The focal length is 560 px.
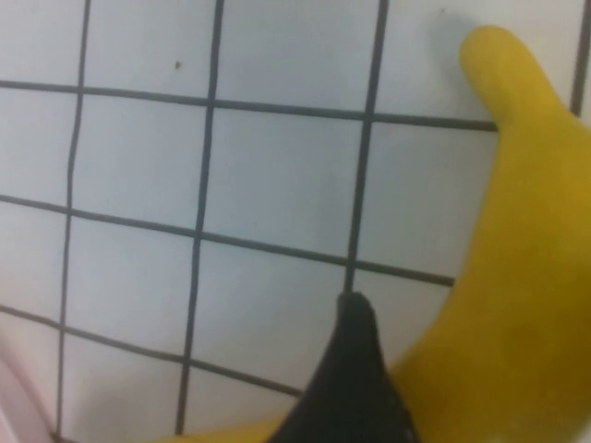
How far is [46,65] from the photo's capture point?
211mm

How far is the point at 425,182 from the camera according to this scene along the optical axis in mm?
157

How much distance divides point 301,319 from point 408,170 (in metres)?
0.06

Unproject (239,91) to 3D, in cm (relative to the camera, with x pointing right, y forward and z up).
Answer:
(-1.7, 17.9, 4.5)

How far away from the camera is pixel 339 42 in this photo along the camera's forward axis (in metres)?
0.17

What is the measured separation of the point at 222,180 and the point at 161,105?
35mm

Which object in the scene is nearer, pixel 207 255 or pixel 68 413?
pixel 207 255

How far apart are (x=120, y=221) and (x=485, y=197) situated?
123mm

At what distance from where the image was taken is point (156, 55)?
19.2cm

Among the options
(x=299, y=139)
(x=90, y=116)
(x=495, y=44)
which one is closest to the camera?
(x=495, y=44)

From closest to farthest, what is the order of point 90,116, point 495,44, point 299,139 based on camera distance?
point 495,44 → point 299,139 → point 90,116

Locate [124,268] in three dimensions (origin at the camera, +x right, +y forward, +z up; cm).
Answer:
(-6.0, 19.9, -1.2)

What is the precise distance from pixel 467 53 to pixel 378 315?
7.5 centimetres

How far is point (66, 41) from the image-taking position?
0.679 ft

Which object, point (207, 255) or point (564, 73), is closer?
point (564, 73)

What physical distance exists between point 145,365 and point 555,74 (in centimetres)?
15.6

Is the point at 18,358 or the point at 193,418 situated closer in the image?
the point at 193,418

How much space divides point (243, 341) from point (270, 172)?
55 mm

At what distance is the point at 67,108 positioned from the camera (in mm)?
207

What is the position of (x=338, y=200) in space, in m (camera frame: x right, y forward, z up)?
(0.013, 0.167, 0.010)

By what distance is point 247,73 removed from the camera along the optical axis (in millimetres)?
178

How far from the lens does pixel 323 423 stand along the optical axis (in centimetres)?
7.5

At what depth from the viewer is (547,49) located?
14.4 cm
